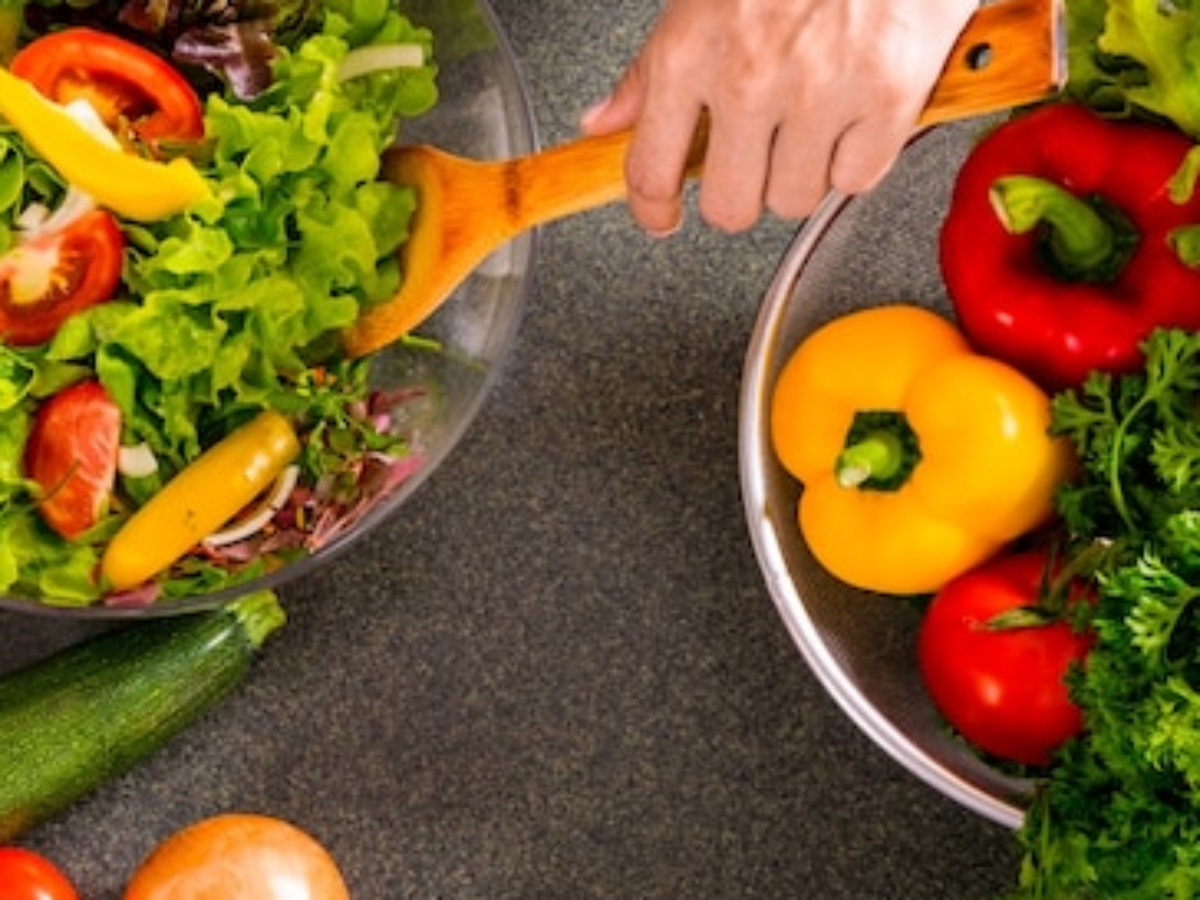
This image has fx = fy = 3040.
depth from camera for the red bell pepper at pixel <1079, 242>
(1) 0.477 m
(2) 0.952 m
2

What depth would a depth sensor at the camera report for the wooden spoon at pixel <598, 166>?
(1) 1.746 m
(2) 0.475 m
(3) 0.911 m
3

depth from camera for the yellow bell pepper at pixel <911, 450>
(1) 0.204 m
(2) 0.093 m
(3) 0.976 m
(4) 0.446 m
3

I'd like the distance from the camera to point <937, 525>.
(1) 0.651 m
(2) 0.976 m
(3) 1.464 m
2

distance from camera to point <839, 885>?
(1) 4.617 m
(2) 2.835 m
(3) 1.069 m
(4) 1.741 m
3

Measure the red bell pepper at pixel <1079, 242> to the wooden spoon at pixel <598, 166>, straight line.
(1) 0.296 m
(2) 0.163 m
2

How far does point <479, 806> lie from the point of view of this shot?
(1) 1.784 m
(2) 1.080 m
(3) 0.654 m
2

